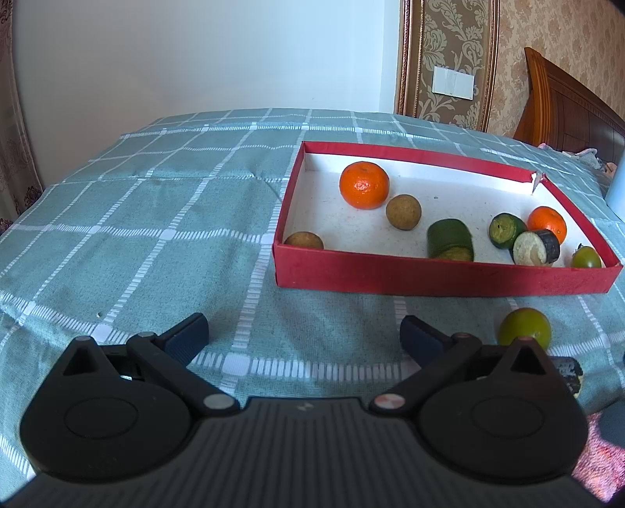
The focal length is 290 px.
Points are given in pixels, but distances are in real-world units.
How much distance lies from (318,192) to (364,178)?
0.190ft

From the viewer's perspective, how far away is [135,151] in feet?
1.345

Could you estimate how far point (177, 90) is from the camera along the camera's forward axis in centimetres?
70.5

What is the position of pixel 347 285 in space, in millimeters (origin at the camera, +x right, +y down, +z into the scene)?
(25, 23, 172)

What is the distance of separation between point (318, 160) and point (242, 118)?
0.312 metres

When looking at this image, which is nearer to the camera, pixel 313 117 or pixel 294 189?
pixel 294 189

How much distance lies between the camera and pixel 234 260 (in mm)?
200

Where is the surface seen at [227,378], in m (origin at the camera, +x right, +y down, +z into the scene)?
(-0.038, 0.065, 0.129)

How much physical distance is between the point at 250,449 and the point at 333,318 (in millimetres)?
120

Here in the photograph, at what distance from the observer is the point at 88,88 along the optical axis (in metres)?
0.607

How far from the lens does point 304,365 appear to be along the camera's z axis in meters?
0.138

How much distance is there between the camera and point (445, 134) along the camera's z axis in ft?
1.663

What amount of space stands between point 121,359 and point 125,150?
468mm

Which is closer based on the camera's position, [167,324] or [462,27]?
[167,324]

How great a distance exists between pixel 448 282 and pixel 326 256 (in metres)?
0.078

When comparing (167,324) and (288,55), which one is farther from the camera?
(288,55)

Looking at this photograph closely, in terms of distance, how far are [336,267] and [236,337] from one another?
67mm

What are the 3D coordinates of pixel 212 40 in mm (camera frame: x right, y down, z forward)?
(-260, -581, 639)

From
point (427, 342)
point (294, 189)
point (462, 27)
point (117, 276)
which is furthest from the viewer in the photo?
point (462, 27)

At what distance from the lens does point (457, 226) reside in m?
0.180

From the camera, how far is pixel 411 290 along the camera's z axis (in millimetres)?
170

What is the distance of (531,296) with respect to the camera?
167 mm

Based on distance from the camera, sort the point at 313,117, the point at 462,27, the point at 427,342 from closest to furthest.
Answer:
the point at 427,342
the point at 313,117
the point at 462,27
